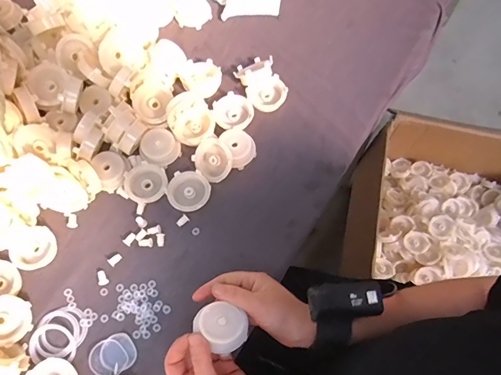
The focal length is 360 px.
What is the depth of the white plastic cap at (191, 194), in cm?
46.3
